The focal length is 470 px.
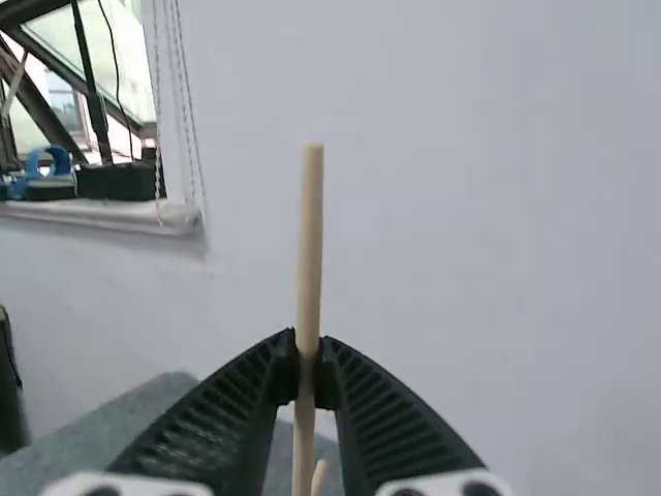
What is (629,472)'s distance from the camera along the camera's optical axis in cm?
37.7

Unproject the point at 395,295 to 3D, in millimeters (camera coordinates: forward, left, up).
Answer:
(458, -68, -51)

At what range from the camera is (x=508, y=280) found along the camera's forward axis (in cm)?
39.2

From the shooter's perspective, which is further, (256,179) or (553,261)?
(256,179)

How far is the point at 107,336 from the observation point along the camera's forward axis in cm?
77.0

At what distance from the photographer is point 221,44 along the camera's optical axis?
481mm

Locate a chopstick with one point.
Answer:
(309, 248)

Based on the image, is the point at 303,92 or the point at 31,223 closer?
the point at 303,92

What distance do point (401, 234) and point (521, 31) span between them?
18.6cm

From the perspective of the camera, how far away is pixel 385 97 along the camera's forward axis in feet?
1.331

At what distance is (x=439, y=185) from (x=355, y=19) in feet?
0.519

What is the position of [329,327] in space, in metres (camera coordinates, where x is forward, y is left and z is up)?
(0.516, -0.005, -0.093)

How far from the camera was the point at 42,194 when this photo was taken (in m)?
0.768

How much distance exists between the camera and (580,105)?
332mm

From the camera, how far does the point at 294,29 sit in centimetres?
43.3

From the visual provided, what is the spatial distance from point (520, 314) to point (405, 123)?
188mm

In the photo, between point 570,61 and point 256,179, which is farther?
point 256,179

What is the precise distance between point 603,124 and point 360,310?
0.887 ft
